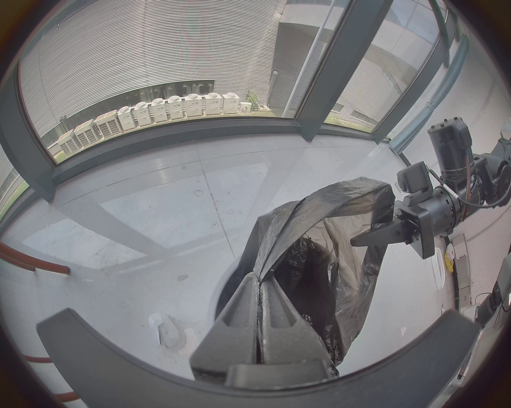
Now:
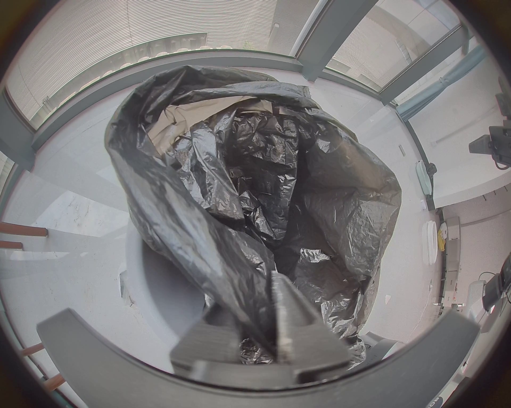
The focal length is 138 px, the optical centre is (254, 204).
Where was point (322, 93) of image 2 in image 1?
[320, 151]
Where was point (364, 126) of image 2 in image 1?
[359, 175]
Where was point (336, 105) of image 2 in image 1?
[332, 161]
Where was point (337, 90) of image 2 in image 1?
[333, 144]
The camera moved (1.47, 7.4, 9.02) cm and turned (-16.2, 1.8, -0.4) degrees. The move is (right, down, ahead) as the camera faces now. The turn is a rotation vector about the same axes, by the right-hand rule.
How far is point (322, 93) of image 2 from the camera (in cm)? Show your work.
Match in image 1: (320, 151)
Lens distortion: too large to triangulate
Depth ~ 57.7 cm
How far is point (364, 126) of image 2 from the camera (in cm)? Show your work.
Match in image 1: (359, 175)
Lens distortion: too large to triangulate
Depth ~ 63.5 cm
